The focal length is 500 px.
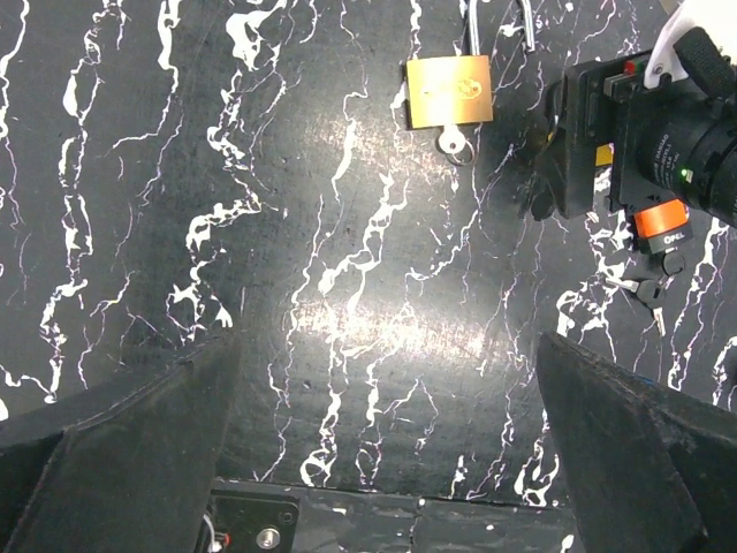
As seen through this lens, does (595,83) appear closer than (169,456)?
No

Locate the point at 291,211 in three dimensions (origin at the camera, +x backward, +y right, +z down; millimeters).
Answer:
(-398, -60, -51)

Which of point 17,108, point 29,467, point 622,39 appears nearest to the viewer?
point 29,467

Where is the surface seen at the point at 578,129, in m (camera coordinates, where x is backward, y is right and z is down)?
(-0.293, 0.127, -0.088)

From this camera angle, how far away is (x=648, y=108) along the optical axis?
273 millimetres

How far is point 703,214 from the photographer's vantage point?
447 mm

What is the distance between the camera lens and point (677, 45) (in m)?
0.253

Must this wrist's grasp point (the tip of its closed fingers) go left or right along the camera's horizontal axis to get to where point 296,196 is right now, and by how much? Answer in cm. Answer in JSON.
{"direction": "left", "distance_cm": 6.2}

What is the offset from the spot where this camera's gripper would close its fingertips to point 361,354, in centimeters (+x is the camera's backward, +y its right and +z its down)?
(-27.8, -1.2, 4.7)

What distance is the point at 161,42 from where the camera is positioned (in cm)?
36.4

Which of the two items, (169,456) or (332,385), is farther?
(332,385)

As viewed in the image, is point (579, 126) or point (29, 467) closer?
point (29, 467)

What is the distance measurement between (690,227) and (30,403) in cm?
56.8

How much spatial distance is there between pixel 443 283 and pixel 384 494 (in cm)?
20.3

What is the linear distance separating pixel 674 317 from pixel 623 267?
7.9 cm

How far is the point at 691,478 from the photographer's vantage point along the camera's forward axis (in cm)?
7.0

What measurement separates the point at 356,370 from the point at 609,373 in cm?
33.8

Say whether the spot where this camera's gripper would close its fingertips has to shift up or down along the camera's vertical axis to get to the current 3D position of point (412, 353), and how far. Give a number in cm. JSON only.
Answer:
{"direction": "down", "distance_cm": 4.8}

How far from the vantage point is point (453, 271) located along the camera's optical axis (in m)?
0.424

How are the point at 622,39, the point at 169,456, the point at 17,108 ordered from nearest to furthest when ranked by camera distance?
the point at 169,456 → the point at 17,108 → the point at 622,39

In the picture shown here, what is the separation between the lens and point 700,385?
48.2 cm

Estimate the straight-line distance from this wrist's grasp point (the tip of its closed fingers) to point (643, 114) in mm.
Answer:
226

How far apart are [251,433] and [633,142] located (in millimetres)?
361

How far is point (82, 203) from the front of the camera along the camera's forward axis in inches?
14.84

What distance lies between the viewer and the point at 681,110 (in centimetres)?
26.3

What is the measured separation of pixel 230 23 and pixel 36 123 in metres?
0.155

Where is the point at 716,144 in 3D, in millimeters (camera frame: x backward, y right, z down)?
(-239, 175, -66)
